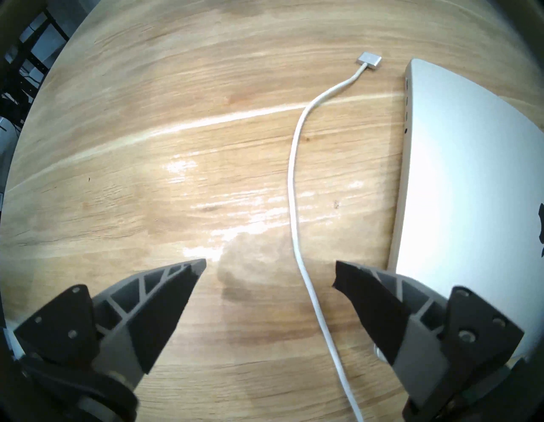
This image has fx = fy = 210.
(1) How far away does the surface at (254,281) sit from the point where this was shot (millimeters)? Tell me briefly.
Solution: Depth: 130 millimetres.
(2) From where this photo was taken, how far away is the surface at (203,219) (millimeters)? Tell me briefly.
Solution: About 142 millimetres.
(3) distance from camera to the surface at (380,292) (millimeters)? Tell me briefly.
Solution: About 75 millimetres from the camera.
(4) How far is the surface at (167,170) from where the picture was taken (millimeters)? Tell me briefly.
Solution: Roughly 153 millimetres from the viewpoint.
